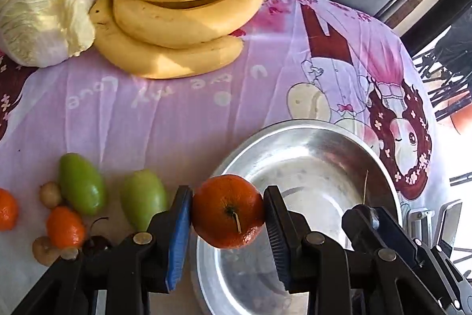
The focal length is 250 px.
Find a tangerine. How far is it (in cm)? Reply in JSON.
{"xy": [227, 208], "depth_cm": 10.5}
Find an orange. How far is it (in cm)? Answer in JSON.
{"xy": [66, 228], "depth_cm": 14.7}
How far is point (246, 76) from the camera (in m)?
0.264
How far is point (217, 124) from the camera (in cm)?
23.3
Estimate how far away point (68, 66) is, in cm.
21.4
